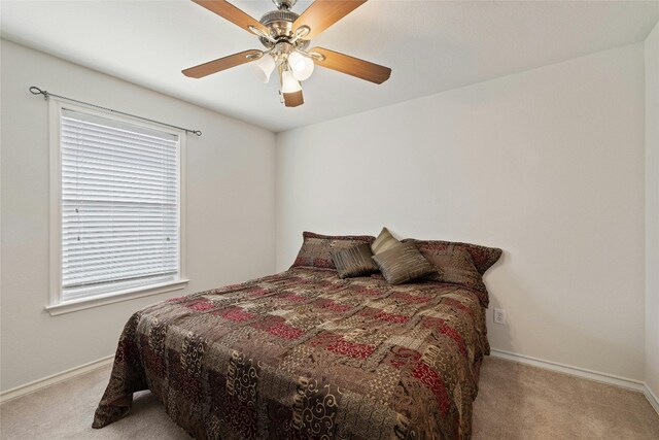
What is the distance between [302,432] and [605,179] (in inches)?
101

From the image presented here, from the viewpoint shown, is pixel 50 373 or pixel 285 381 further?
pixel 50 373

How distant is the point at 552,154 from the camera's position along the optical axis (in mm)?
2207

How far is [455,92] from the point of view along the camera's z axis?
103 inches

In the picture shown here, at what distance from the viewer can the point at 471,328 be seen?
5.41 ft

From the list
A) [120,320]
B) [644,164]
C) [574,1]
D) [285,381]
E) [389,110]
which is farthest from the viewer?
[389,110]

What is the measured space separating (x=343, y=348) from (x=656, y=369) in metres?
2.13

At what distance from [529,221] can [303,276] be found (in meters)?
1.99

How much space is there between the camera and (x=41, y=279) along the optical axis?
203 cm

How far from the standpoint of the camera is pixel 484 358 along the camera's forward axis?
2.42 metres

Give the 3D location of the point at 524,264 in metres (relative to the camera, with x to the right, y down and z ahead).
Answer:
(1.62, 0.37, 2.32)

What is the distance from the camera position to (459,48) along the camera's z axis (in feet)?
6.58

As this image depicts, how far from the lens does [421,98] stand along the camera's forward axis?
280 centimetres

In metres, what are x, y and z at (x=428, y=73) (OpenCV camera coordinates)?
(0.83, -1.22, 2.35)

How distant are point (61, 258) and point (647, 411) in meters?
4.10

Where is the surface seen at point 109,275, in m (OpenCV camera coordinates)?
(-1.88, 0.48, 2.40)

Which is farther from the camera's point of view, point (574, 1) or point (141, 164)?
point (141, 164)

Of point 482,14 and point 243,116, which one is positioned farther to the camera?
point 243,116

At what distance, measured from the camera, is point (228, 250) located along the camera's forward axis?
3354 millimetres

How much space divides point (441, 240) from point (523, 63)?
157 cm

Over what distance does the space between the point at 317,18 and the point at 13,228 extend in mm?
2404

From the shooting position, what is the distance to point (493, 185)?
8.02ft

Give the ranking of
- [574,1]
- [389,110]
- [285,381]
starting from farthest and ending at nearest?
1. [389,110]
2. [574,1]
3. [285,381]
